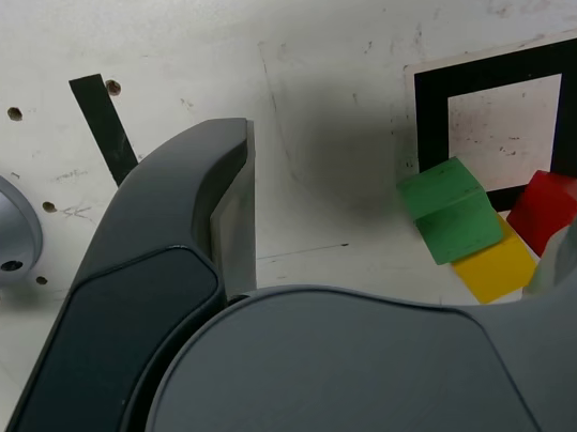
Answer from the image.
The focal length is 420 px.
Q: Please work out how wide the green cube is. I need it in inches.
A: 1.6
